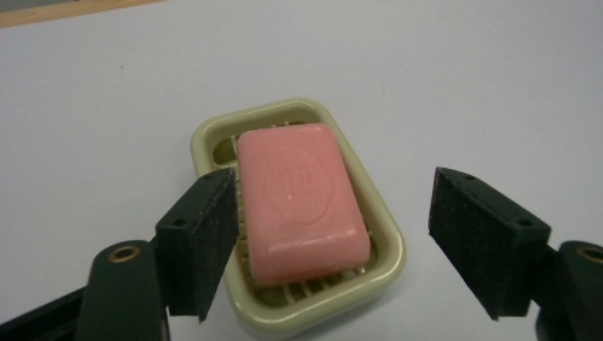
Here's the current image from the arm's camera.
Prompt: Now find how far the pink soap located at 302,202 is from the spot at 509,237. Report lengths in inches. Return JSON.
Response: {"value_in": 3}

